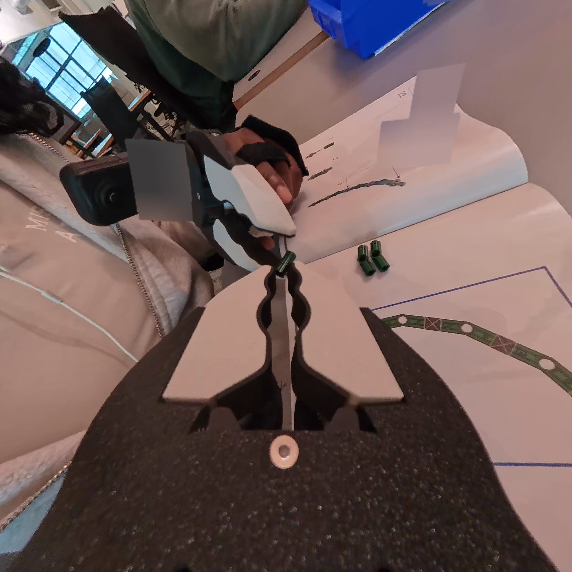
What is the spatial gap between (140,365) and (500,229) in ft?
0.65

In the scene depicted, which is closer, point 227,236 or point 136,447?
point 136,447

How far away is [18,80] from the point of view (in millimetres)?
181

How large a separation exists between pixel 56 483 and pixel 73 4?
6199mm

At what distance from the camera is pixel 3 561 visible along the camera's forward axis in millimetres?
133

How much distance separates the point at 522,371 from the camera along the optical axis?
11.3 cm

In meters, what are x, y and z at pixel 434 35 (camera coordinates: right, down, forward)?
(0.173, -0.292, 0.280)

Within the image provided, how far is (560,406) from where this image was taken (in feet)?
0.34

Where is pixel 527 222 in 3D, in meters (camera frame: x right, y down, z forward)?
(0.142, -0.037, 0.141)

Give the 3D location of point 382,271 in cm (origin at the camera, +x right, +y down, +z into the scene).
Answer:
(6.8, -1.0, 16.9)

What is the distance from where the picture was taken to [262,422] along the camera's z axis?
0.543 feet

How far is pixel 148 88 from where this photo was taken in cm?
71.5

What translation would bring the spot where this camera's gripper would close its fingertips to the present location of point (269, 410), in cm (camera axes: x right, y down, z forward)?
(-1.0, 9.7, 2.5)

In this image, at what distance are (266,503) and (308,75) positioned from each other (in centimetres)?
56.3

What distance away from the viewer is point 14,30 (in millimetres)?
3368

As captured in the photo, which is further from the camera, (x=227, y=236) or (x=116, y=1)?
(x=116, y=1)

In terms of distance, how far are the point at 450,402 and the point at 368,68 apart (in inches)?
16.64

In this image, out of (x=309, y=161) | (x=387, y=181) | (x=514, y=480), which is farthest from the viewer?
(x=309, y=161)

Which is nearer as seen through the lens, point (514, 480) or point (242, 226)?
point (514, 480)

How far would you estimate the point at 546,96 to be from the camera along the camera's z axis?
17.2 centimetres

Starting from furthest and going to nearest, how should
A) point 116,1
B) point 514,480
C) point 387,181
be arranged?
point 116,1 → point 387,181 → point 514,480

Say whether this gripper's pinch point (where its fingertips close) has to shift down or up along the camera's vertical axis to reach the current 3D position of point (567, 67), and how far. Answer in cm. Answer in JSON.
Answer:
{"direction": "up", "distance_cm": 14.8}

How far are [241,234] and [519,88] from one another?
244 mm

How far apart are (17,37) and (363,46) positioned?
579.6cm

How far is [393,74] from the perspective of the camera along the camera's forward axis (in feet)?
0.95

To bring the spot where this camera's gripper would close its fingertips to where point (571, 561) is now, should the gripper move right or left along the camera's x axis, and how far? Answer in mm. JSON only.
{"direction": "right", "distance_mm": 102}

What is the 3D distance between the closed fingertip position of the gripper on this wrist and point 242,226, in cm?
7.1
